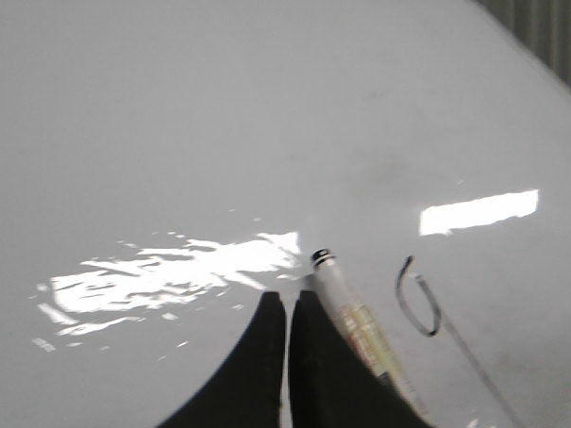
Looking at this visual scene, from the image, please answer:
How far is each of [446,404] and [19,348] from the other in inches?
9.08

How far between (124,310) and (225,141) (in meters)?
0.149

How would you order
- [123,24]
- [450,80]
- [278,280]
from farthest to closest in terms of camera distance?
[450,80] > [123,24] > [278,280]

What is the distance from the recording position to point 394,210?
36.9cm

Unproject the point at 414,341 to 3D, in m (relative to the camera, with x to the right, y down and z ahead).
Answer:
(0.081, 0.080, 0.298)

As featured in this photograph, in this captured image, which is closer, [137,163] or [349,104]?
[137,163]

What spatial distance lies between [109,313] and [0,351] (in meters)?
0.050

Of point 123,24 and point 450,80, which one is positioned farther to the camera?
point 450,80

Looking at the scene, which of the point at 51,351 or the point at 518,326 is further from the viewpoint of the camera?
the point at 518,326

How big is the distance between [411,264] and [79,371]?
223mm

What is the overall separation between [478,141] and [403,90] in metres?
0.094

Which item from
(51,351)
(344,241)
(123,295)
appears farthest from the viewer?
(344,241)

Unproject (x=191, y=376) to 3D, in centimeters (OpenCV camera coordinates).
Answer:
(-4.8, 8.3, 24.5)

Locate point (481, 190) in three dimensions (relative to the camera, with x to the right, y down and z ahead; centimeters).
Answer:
(17.9, -2.1, 42.6)

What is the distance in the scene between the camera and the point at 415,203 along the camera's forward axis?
0.383m

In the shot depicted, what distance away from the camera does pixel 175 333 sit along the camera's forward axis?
10.05 inches

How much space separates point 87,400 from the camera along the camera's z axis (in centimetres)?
22.5

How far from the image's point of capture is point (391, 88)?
0.482m

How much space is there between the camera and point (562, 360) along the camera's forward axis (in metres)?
0.326

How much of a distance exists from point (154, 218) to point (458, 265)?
0.225 m

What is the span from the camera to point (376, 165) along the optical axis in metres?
0.396

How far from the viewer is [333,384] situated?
7.6cm

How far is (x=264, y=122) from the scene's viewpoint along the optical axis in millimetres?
379
